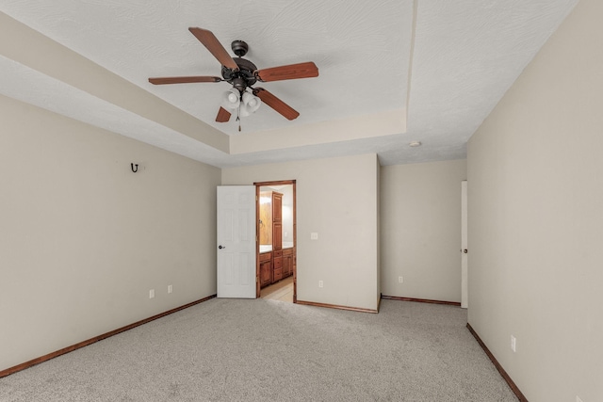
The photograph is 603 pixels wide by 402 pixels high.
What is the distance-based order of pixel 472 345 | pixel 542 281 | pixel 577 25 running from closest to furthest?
pixel 577 25 < pixel 542 281 < pixel 472 345

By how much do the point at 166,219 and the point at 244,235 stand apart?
1333 mm

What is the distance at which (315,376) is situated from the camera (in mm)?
2391

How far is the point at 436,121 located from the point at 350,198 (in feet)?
5.62

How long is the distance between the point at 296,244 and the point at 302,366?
2.20 m

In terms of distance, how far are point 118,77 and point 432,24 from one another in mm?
2597

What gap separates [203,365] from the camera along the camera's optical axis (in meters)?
2.56

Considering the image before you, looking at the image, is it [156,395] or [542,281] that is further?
[156,395]

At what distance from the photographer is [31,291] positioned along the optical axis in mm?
2545

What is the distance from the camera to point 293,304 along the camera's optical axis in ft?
14.6

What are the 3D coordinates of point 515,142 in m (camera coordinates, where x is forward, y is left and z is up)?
(2.09, -1.64, 0.45)

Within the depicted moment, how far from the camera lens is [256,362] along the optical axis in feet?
8.56

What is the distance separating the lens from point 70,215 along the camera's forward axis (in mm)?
2869

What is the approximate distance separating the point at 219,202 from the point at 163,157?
4.20ft

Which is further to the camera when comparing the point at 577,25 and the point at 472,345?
the point at 472,345

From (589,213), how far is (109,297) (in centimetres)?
424

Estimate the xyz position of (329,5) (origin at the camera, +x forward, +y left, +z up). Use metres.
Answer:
(1.66, -0.17, 1.19)

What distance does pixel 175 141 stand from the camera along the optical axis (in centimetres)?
360

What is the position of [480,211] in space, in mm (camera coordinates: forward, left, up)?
(2930, -1916, -111)

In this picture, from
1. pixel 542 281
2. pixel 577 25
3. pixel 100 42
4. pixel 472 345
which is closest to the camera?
pixel 577 25

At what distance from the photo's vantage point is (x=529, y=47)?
1673mm

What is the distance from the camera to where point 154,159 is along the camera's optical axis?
386cm

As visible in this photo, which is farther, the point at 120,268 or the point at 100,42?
the point at 120,268
